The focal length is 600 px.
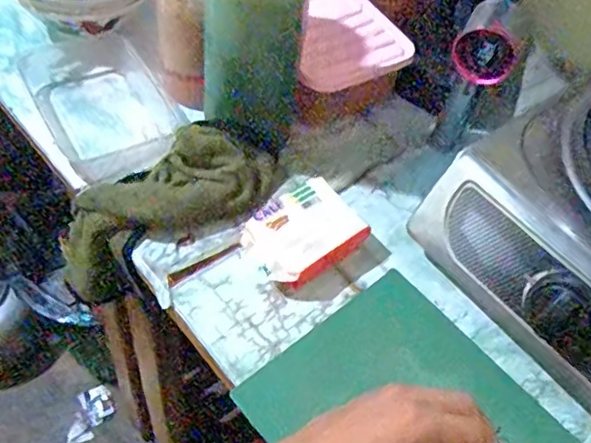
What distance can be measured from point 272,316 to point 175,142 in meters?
0.193

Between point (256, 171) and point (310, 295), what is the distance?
0.130m

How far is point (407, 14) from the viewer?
71.7cm

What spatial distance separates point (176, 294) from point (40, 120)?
0.255 metres

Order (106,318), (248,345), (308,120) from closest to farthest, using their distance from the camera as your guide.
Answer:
(248,345), (106,318), (308,120)

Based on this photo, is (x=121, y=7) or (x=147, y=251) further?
(x=121, y=7)

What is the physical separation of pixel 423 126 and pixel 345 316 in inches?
9.35

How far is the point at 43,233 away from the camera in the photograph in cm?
51.4

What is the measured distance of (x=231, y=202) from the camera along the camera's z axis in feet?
1.818

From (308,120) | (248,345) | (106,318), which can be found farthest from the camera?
(308,120)

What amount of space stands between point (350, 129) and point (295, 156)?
0.070m

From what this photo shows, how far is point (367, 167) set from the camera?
613 millimetres

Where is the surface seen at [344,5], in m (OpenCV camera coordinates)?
(0.054, -0.237, 0.664)

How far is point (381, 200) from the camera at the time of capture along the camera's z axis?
59.3 cm

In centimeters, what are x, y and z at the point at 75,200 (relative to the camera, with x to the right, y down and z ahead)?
(-18.9, -1.8, 52.1)

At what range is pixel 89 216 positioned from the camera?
0.521 m

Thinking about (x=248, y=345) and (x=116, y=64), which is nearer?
(x=248, y=345)

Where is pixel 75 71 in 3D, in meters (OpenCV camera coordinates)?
(-0.232, -0.158, 0.642)

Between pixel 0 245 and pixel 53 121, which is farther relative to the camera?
pixel 53 121

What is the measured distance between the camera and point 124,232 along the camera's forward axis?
524 mm

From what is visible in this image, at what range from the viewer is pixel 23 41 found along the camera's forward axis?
0.643 m

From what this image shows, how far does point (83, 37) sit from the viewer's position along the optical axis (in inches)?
25.06

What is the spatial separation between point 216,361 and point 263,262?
0.095 metres
